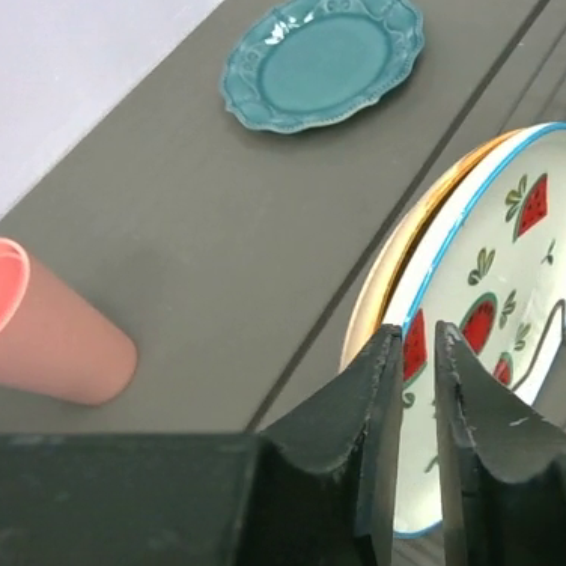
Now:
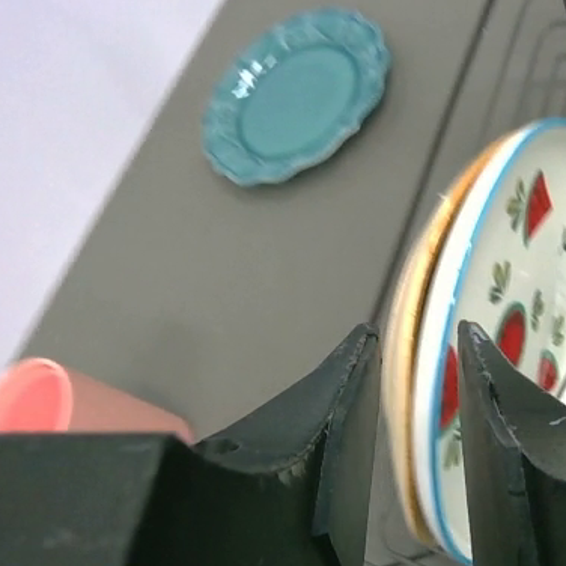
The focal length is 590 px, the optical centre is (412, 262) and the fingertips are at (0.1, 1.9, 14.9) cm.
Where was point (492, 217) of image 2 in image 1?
[490, 202]
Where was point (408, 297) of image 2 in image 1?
[392, 251]
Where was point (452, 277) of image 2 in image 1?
[436, 244]
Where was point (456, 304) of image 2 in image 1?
[434, 273]
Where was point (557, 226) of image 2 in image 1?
[547, 234]
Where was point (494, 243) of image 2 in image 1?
[485, 227]
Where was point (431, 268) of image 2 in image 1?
[421, 228]
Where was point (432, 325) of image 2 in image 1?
[406, 285]
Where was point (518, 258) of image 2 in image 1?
[504, 251]
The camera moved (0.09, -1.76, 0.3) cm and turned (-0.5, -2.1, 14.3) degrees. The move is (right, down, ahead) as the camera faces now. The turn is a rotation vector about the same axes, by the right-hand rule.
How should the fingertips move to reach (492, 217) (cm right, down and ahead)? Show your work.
Same point in image 1: (490, 202)
Lens distortion: small
Without the rotation = (490, 202) rotated by (0.5, 2.1, -14.3) degrees = (494, 176)
Shift in y = 176 - 217 = -41 px
Pixels from centre = 176 - 262 = -86 px
Depth = (focal length × move down - pixels from centre × move ahead) / shift = (590 × (-1.76) - (-86) × 0.3) / (-41) = (-1038.4 - (-25.8)) / (-41) = -1012.6 / (-41) = 24.7 cm
Right of the camera = (x - centre x) × depth / focal length = (492 - 412) × 24.7 / 590 = 3.3 cm
Down from the camera = (y - centre y) × depth / focal length = (217 - 262) × 24.7 / 590 = -1.9 cm
From the fingertips = (right, down, depth) - fingertips = (3.3, -1.9, 24.7) - (0.1, 1.9, 14.9) = (3.2, -3.8, 9.8) cm
Between the fingers? no
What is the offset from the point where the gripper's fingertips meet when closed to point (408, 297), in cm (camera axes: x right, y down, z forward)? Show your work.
Same point in image 1: (392, 251)
Lens distortion: small
Without the rotation = (392, 251) rotated by (0.5, 2.1, -14.3) degrees = (411, 249)
Shift in y = 249 - 297 = -48 px
Pixels from centre = 249 - 262 = -13 px
Depth = (focal length × move down - pixels from centre × move ahead) / shift = (590 × (-1.76) - (-13) × 0.3) / (-48) = (-1038.4 - (-3.9)) / (-48) = -1034.5 / (-48) = 21.6 cm
Right of the camera = (x - centre x) × depth / focal length = (408 - 412) × 21.6 / 590 = -0.1 cm
Down from the camera = (y - centre y) × depth / focal length = (297 - 262) × 21.6 / 590 = 1.3 cm
From the fingertips = (right, down, depth) - fingertips = (-0.1, 1.3, 21.6) - (0.1, 1.9, 14.9) = (-0.2, -0.6, 6.7) cm
Between the fingers? no
